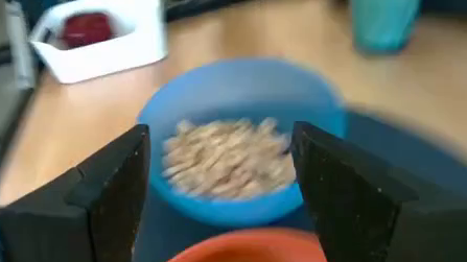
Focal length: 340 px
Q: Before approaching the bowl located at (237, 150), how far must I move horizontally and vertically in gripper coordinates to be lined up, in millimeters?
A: right by 37 millimeters and down by 107 millimeters
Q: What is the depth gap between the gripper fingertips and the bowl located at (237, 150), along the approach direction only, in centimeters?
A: 17.0 centimeters
